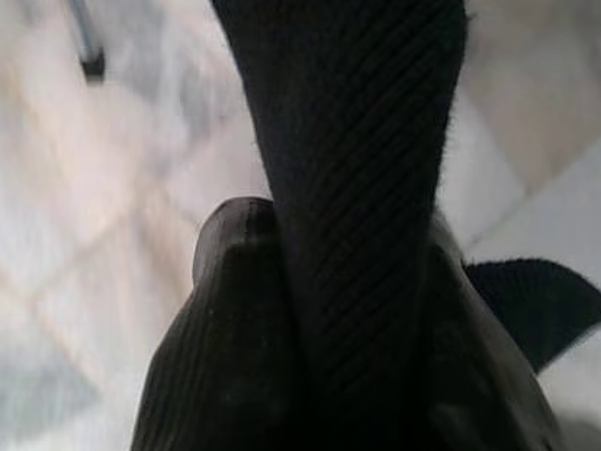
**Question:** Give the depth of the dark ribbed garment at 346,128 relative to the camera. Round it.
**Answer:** The dark ribbed garment at 346,128 sits about 2in away.

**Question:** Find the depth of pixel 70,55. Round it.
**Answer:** It's roughly 28in from the lens.

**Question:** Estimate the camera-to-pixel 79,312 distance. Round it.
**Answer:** About 27in from the camera.

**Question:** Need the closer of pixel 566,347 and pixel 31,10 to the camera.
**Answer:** pixel 566,347

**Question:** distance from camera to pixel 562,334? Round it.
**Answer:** 5in, roughly.

